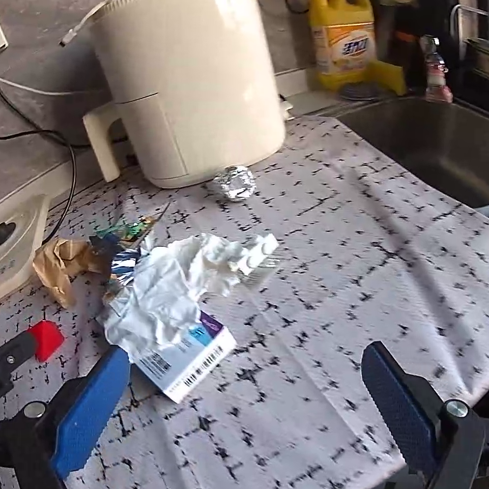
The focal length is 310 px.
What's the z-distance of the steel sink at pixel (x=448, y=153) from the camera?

Approximately 0.510 m.

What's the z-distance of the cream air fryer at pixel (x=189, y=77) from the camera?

Approximately 0.292 m.

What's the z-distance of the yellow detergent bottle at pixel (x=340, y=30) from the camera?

Approximately 0.463 m.

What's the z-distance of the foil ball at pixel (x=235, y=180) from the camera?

Approximately 0.333 m.

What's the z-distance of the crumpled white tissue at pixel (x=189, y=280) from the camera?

Approximately 0.268 m.

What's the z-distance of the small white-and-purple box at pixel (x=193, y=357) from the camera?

Approximately 0.203 m.

